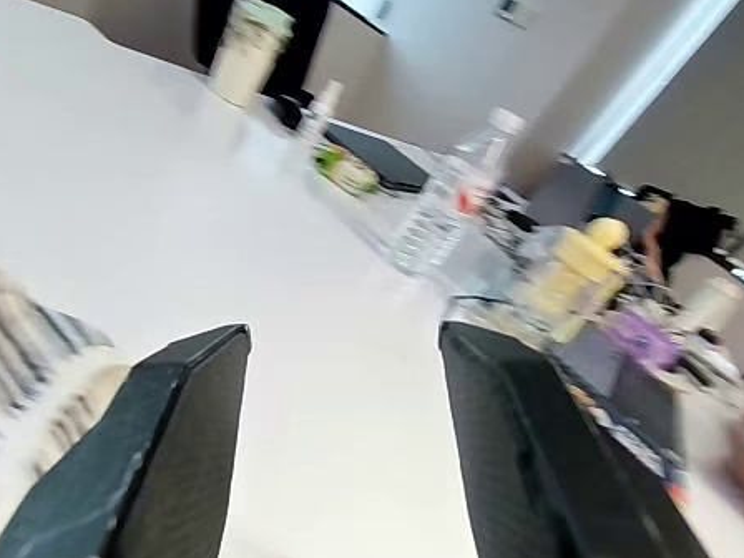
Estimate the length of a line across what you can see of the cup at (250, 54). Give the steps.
True span ≈ 8.0 cm
Edges: (223, 42), (273, 64)
Span in the image = √((273 − 223)² + (64 − 42)²) = 55 px
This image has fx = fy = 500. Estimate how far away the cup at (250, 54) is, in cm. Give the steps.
Depth = focal length × true span ÷ span in the image = 500 × 8.0 ÷ 55 = 72.7 cm
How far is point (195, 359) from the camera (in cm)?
7.7
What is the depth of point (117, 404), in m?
0.07
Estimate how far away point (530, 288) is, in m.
0.61
